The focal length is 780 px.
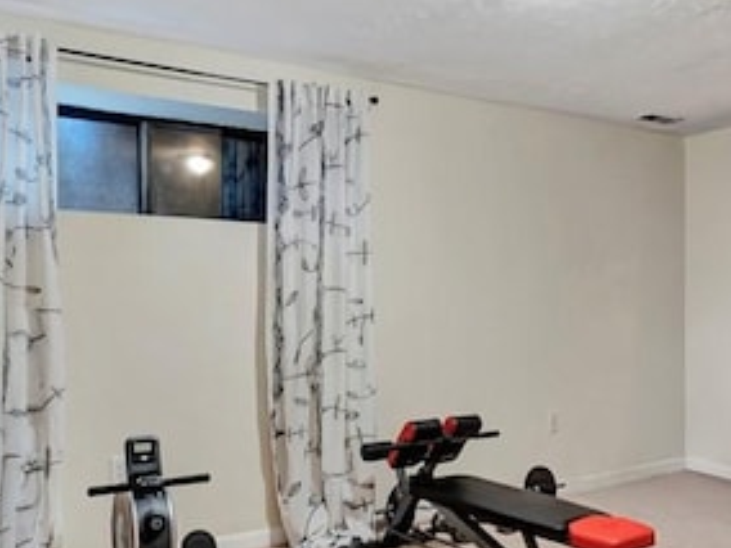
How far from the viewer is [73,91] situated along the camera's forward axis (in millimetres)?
3449

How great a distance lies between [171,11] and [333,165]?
39.2 inches

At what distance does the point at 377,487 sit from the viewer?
3952 millimetres

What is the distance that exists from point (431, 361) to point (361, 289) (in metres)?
0.66

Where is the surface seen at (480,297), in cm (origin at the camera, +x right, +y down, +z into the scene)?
(66, 13, 436)

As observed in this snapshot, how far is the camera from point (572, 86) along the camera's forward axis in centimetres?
414

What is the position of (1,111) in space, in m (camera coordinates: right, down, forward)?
(-1.38, -0.61, 3.11)

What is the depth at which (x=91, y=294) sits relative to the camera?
11.0 ft

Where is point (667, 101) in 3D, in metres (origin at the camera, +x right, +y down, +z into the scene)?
(1.74, -0.99, 4.37)

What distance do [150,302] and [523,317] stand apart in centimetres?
213

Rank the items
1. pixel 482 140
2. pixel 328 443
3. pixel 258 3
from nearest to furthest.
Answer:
pixel 258 3 < pixel 328 443 < pixel 482 140

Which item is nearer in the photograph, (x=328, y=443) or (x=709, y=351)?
(x=328, y=443)

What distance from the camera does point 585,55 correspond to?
3.63 metres

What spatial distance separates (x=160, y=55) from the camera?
11.6 ft

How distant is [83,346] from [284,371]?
2.83ft

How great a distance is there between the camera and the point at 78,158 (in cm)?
352

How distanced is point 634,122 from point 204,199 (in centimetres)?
278

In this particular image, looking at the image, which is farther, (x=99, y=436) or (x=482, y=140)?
(x=482, y=140)

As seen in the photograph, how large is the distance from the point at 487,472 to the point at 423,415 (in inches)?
21.8

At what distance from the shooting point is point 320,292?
3.71 m

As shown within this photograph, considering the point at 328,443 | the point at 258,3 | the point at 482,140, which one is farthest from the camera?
the point at 482,140

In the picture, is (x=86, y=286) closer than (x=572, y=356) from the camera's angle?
Yes

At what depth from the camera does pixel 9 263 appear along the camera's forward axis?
10.1 ft
